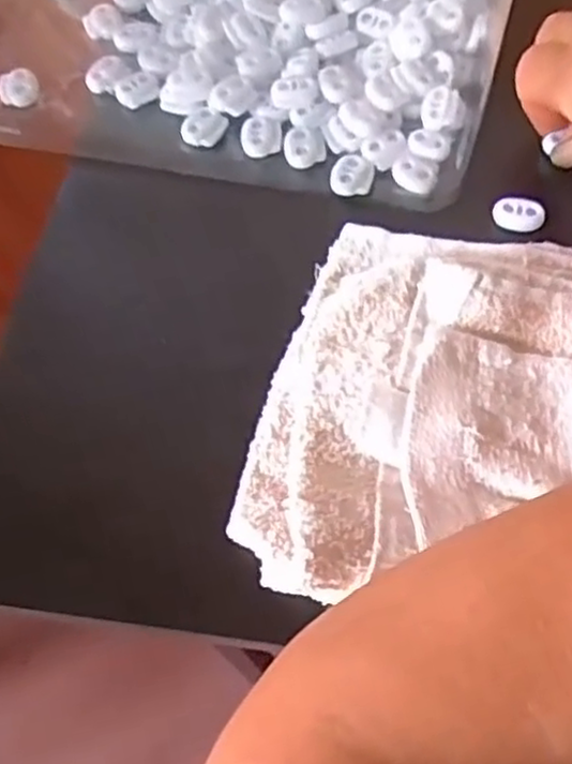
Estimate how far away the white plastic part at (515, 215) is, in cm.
34.4
